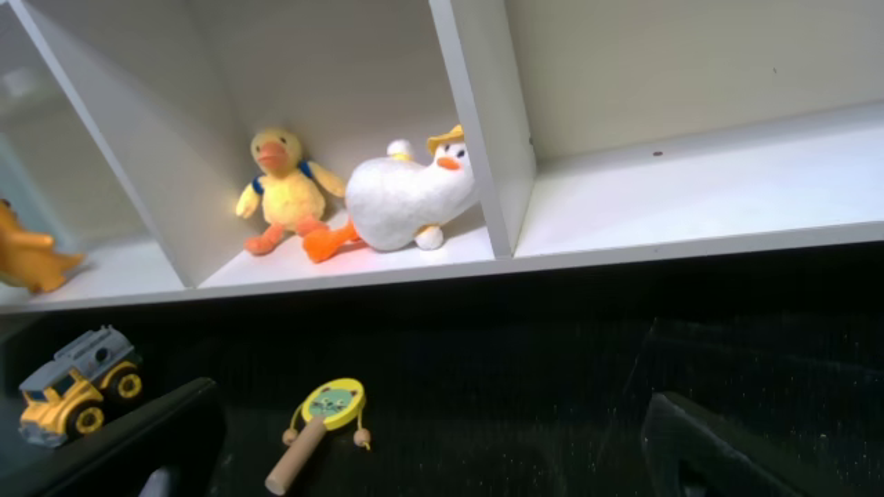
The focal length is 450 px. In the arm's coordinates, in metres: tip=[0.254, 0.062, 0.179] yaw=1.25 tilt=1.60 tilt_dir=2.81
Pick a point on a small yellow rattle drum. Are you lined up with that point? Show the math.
Small yellow rattle drum: at (333, 406)
Going straight down, the gripper lands: below the picture
Gap right in the picture ≈ -0.132 m
Gap up in the picture ≈ 0.178 m
Picture right, in the arm's axes = (cos(yaw), sin(yaw)) = (cos(1.25), sin(1.25)) = (0.315, 0.949)
Picture up, in the arm's axes = (-sin(yaw), cos(yaw)) = (-0.949, 0.315)
Move = gap right · picture right + gap up · picture up = -0.132 · (0.315, 0.949) + 0.178 · (-0.949, 0.315) = (-0.211, -0.069) m
Goal = tip + move = (0.254, 0.062) + (-0.211, -0.069) = (0.043, -0.007) m
Distance to move = √((-0.211)² + (-0.069)²) = 0.222 m
Lined up (within 0.02 m)? 0.222 ≥ 0.02, so no
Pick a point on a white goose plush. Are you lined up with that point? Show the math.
White goose plush: at (406, 195)
Going straight down, the gripper lands: below the picture
Gap right in the picture ≈ -0.041 m
Gap up in the picture ≈ 0.257 m
Picture right, in the arm's axes = (cos(yaw), sin(yaw)) = (cos(1.25), sin(1.25)) = (0.315, 0.949)
Picture up, in the arm's axes = (-sin(yaw), cos(yaw)) = (-0.949, 0.315)
Move = gap right · picture right + gap up · picture up = -0.041 · (0.315, 0.949) + 0.257 · (-0.949, 0.315) = (-0.257, 0.042) m
Goal = tip + move = (0.254, 0.062) + (-0.257, 0.042) = (-0.003, 0.104) m
Distance to move = √((-0.257)² + 0.042²) = 0.260 m
Lined up (within 0.02 m)? 0.260 ≥ 0.02, so no
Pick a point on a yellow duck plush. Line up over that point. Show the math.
Yellow duck plush: at (293, 205)
Going straight down, the gripper lands: below the picture
Gap right in the picture ≈ -0.178 m
Gap up in the picture ≈ 0.364 m
Picture right, in the arm's axes = (cos(yaw), sin(yaw)) = (cos(1.25), sin(1.25)) = (0.315, 0.949)
Picture up, in the arm's axes = (-sin(yaw), cos(yaw)) = (-0.949, 0.315)
Move = gap right · picture right + gap up · picture up = -0.178 · (0.315, 0.949) + 0.364 · (-0.949, 0.315) = (-0.402, -0.054) m
Goal = tip + move = (0.254, 0.062) + (-0.402, -0.054) = (-0.148, 0.008) m
Distance to move = √((-0.402)² + (-0.054)²) = 0.406 m
Lined up before moving (within 0.02 m)? 0.406 ≥ 0.02, so no
